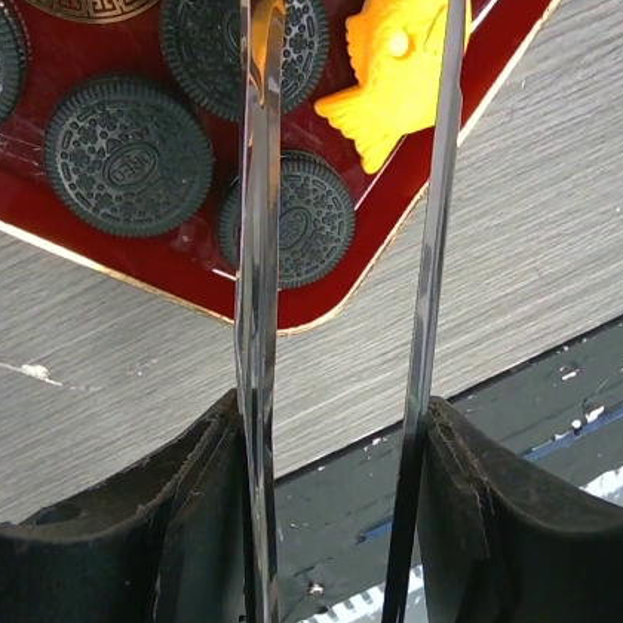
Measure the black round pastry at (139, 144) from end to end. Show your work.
Physical size ≈ 4.4 cm
Opposite edges: (74, 210), (181, 103)
Size in the image = √((181 - 74)² + (210 - 103)²) = 151 px
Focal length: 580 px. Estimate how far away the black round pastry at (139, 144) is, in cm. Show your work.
Distance = focal length · physical size / size in the image = 580 · 4.4 / 151 = 16.9 cm
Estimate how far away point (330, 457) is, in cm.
27.1
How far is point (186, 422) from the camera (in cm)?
23.6
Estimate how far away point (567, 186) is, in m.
0.232
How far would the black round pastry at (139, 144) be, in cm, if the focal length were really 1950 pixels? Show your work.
Distance = focal length · physical size / size in the image = 1950 · 4.4 / 151 = 56.8 cm
